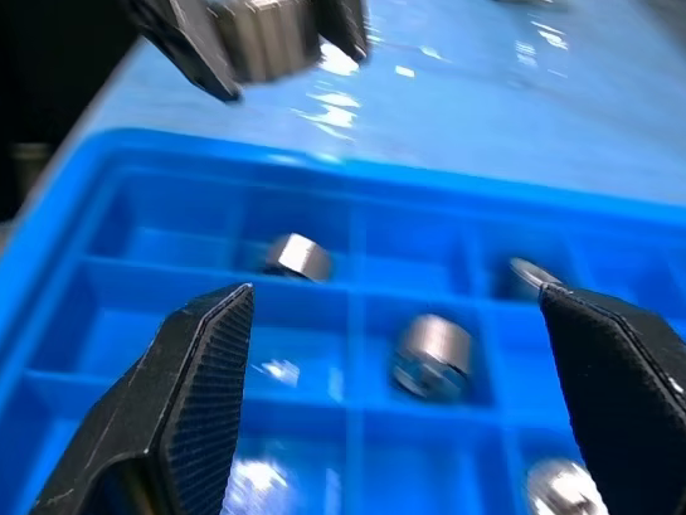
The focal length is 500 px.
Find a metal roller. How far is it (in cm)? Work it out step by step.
Position in the image: (431, 360)
Endpoints: (419, 397), (454, 324)
Size in pixels = √((454 − 419)² + (397 − 324)²) = 81 px
Actual size ≈ 3.0 cm
Distance = focal length × actual size ÷ size in pixels = 500 × 3.0 ÷ 81 = 18.5 cm
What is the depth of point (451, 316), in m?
0.20
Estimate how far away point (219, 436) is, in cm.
7.8
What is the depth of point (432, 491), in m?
0.17
